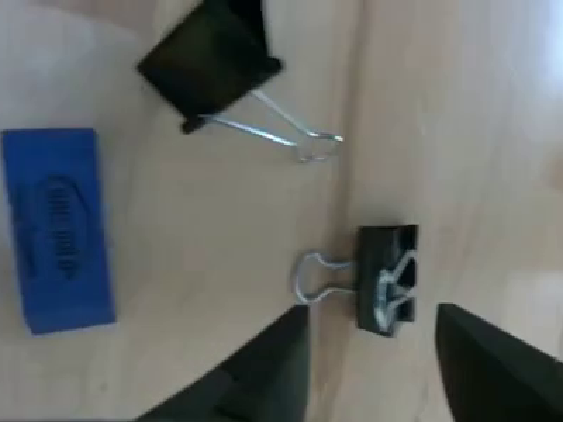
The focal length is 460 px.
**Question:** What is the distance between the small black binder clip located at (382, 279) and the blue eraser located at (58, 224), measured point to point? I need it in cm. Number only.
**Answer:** 8.9

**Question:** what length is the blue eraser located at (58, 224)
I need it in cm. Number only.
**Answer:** 5.0

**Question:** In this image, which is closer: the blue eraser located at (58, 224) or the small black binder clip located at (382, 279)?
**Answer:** blue eraser

